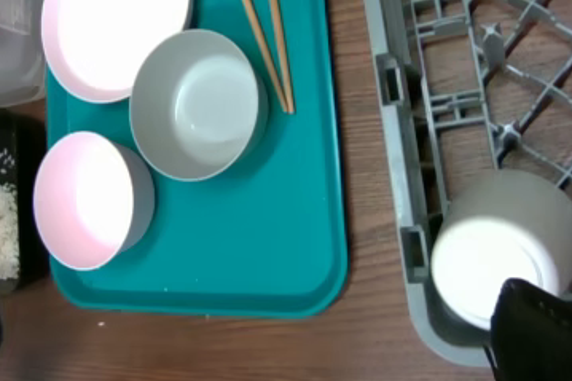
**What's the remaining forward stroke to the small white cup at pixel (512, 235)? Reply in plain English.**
The forward offset of the small white cup at pixel (512, 235) from the gripper's fingertips along the approach axis is 12.1cm.

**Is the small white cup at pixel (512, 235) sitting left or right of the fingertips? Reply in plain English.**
To bring the tool in line with the small white cup at pixel (512, 235), nudge it right.

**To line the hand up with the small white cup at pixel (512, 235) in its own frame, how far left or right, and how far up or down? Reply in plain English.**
The alignment correction needed for the small white cup at pixel (512, 235) in the gripper frame is 12.2cm right and 7.6cm down.

